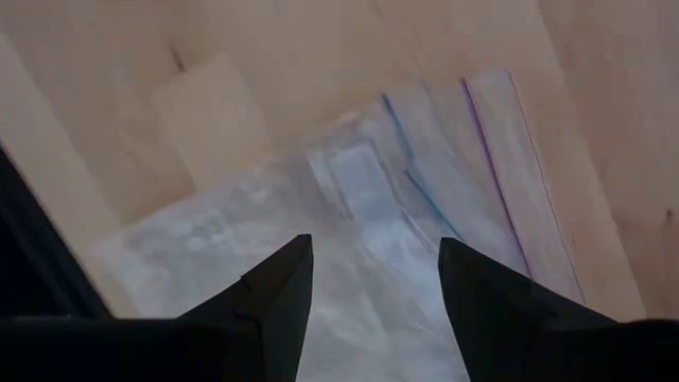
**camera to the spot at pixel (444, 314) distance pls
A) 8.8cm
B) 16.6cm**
B

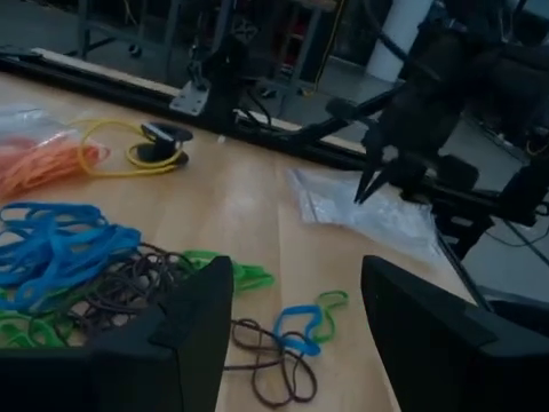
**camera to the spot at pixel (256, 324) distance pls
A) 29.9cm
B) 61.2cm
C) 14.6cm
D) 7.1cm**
A

